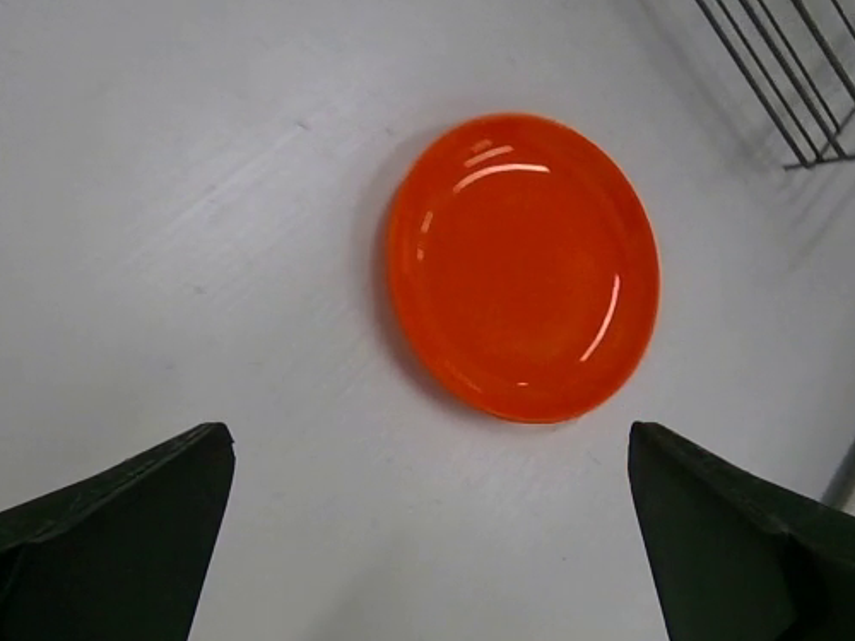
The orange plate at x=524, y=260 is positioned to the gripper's right.
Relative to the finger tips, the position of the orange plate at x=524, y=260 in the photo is higher.
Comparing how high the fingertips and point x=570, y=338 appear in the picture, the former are lower.
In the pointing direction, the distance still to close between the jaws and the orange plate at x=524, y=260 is 16.7 cm.
